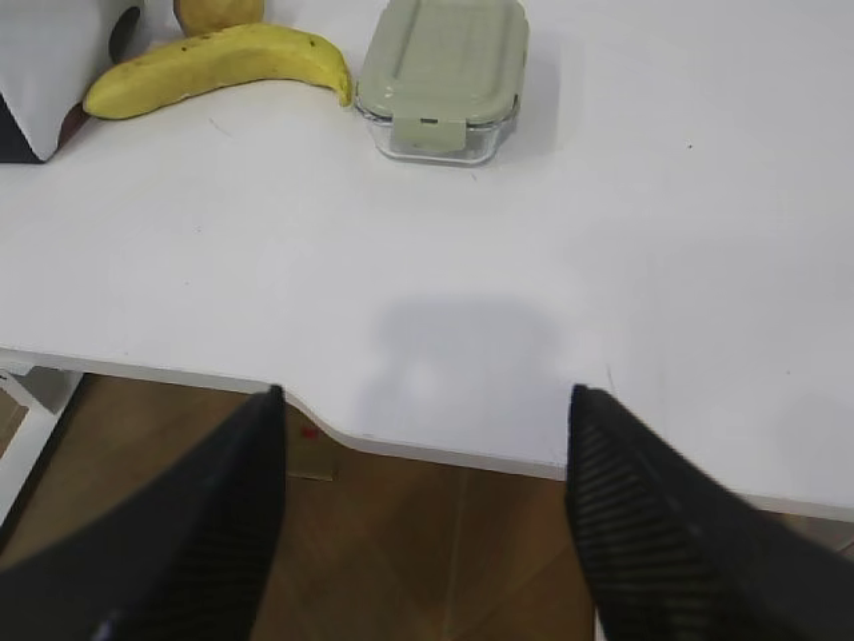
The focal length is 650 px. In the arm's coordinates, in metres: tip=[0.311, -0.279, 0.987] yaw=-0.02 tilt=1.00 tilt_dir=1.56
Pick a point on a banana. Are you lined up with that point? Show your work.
Banana: at (238, 54)
Where the gripper would land if it went straight down: (424, 605)
Gap right in the picture: about -0.132 m
Gap up in the picture: about 0.375 m
Picture right, in the arm's axes = (cos(yaw), sin(yaw)) = (cos(-0.02), sin(-0.02)) = (1.000, -0.020)
Picture up, in the arm's axes = (-sin(yaw), cos(yaw)) = (0.020, 1.000)
Move = gap right * picture right + gap up * picture up = -0.132 * (1.000, -0.020) + 0.375 * (0.020, 1.000) = (-0.124, 0.378) m
Goal = tip + move = (0.311, -0.279) + (-0.124, 0.378) = (0.187, 0.099) m
Length of the move = sqrt((-0.124)^2 + 0.378^2) = 0.398 m
Lined up (within 0.02 m)? 0.398 >= 0.02, so no
